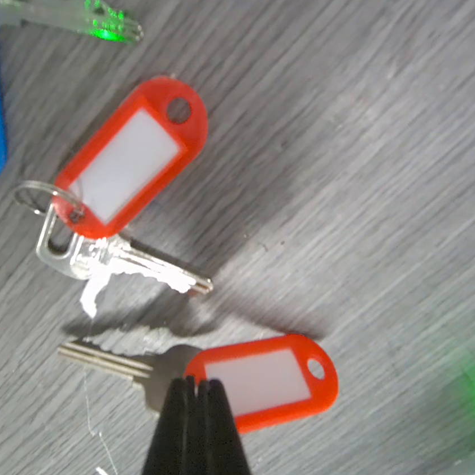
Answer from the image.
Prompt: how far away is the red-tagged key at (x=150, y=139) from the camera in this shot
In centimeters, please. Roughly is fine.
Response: 10 centimeters

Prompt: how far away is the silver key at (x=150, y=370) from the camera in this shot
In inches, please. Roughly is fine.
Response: 5 inches

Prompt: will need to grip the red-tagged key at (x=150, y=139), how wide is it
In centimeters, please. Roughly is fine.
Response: 2 centimeters

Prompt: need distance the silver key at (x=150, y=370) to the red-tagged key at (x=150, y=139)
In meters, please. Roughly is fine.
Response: 0.07 meters

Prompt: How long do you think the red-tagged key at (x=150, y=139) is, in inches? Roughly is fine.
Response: 2 inches

